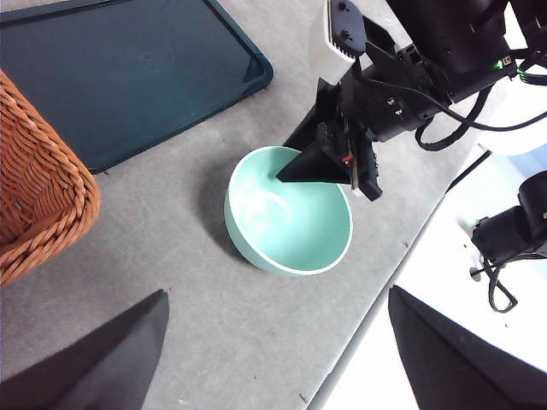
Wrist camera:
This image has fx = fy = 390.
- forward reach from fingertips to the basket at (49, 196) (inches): 5
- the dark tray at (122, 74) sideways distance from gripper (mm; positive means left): +149
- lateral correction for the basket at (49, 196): left
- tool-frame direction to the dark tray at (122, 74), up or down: up
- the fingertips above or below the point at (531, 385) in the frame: above
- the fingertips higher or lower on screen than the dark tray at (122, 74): lower
